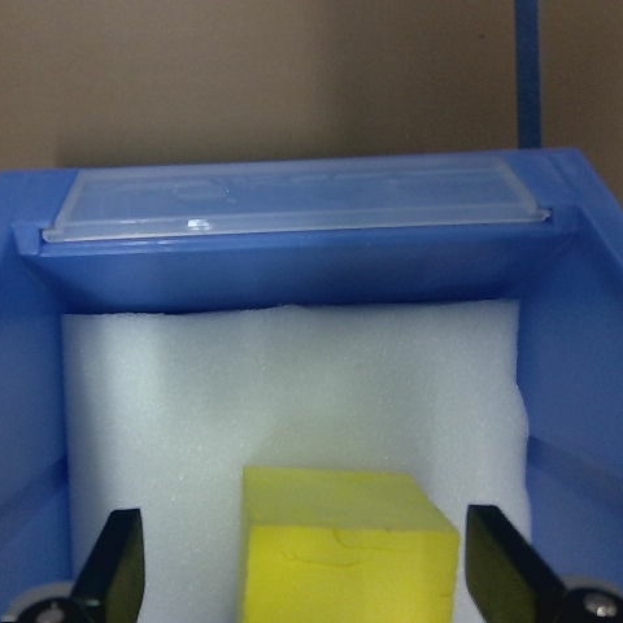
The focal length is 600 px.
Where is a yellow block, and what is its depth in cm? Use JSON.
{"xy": [347, 545], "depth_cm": 16.4}
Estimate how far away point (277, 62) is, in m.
0.255
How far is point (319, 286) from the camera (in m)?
0.216
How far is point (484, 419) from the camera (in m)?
0.225
